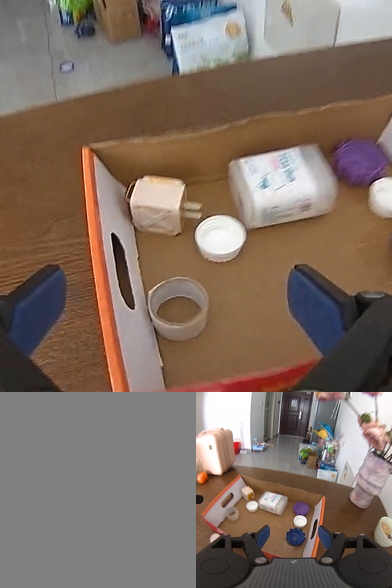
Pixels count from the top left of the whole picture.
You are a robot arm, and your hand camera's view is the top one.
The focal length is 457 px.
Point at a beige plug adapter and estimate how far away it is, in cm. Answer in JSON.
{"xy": [157, 206], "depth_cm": 37.1}
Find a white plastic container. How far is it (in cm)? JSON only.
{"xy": [282, 186], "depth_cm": 37.3}
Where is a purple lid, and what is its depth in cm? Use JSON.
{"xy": [359, 160], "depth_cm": 42.2}
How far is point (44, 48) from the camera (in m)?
2.23
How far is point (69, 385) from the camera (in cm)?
29.7
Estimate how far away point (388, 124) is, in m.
0.45
